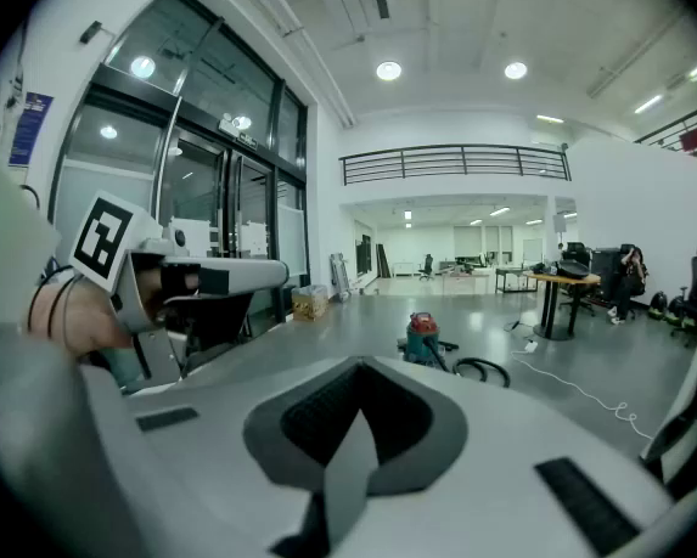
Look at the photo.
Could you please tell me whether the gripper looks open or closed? It looks open.
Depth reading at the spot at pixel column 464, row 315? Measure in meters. approximately 2.71 m
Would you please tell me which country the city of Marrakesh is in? Marrakesh is in Morocco.
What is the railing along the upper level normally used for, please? Keeping people from falling.
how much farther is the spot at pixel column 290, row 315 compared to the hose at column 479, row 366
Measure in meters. approximately 1.73 m
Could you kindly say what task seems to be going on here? A hand-held gripper seems to be moving through a large indoor room, though the exact task isn't clear.
